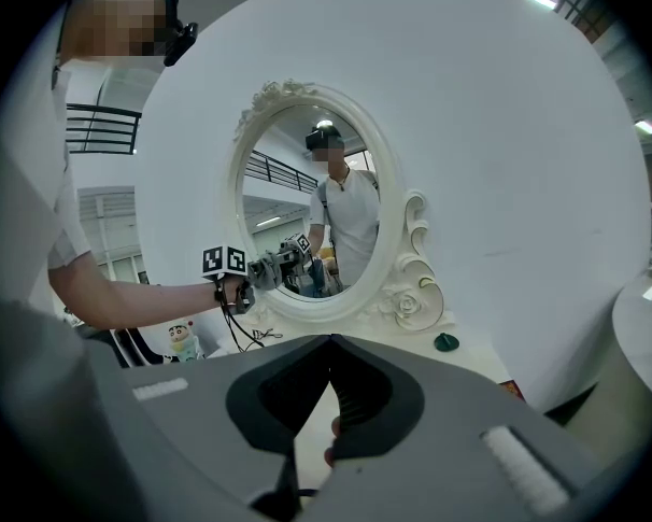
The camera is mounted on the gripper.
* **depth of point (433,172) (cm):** 27.6
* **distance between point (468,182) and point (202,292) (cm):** 60.6
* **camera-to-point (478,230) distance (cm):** 26.7
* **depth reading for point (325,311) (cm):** 43.8
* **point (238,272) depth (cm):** 33.1
